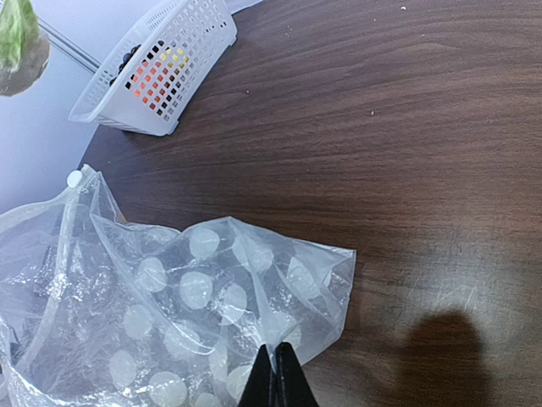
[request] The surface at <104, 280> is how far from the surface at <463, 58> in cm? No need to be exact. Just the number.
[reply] 31
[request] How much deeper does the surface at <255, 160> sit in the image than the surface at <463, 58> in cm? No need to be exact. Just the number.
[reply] 7
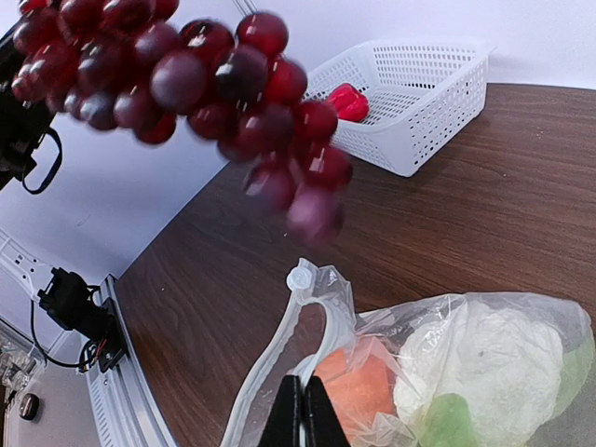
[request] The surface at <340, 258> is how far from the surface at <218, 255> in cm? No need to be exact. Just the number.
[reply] 22
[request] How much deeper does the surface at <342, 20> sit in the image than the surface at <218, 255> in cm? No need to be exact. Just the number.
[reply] 11
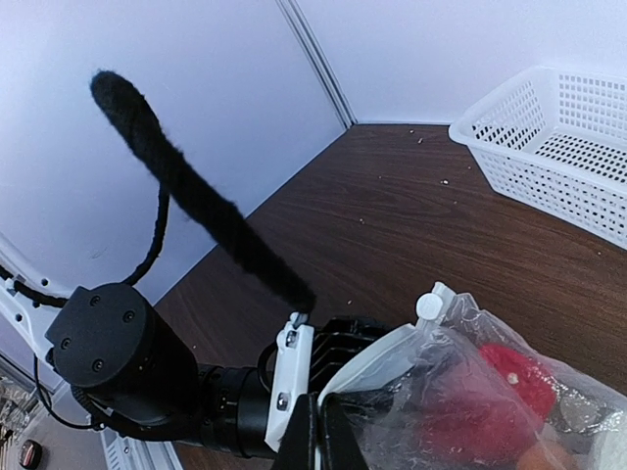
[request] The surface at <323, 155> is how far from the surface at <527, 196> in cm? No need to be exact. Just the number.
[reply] 49
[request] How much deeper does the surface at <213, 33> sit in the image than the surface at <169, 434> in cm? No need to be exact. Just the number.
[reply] 44
